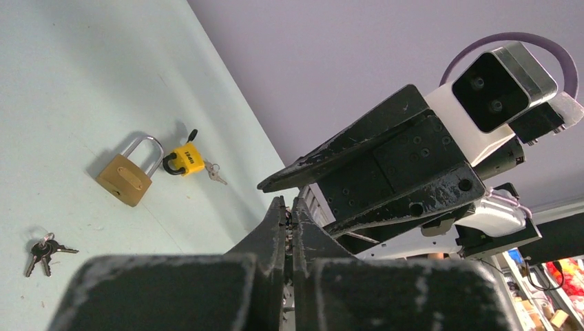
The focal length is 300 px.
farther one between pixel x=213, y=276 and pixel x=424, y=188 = pixel x=424, y=188
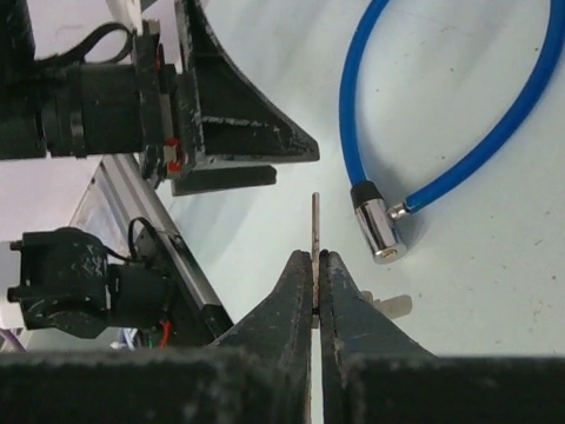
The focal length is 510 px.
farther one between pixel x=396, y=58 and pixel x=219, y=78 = pixel x=396, y=58
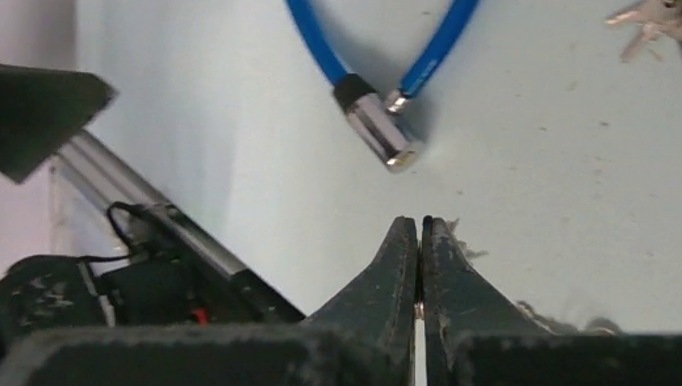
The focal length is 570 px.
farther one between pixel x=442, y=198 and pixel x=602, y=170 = pixel x=442, y=198
